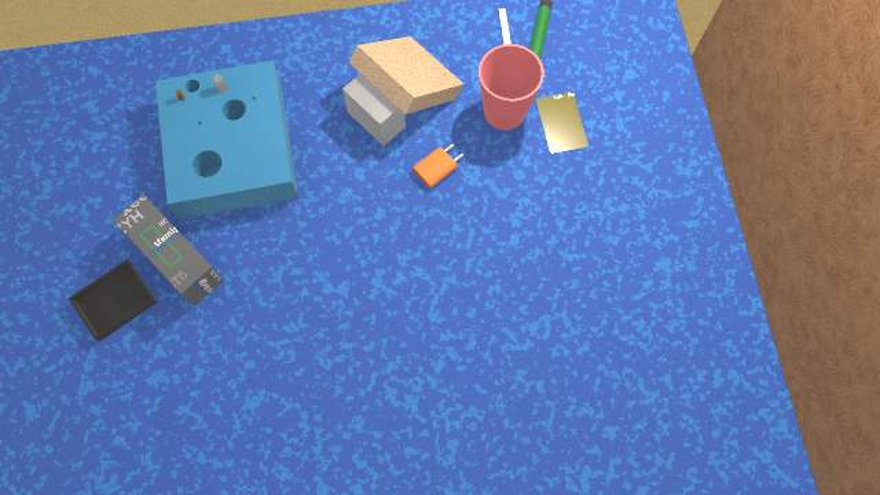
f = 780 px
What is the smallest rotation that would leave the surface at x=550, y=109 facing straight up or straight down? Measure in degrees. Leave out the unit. 0
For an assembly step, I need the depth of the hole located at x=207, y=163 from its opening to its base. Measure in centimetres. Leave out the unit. 5.0
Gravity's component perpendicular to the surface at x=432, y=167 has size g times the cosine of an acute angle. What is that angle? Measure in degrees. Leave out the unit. 0
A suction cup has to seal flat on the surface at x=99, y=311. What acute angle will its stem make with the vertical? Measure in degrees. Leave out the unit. 0
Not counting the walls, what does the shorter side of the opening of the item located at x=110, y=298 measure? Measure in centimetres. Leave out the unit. 5.9
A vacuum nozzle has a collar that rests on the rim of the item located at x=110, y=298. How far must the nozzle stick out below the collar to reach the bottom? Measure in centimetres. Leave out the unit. 1.4
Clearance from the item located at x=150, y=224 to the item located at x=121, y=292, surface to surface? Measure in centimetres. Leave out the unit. 2.1
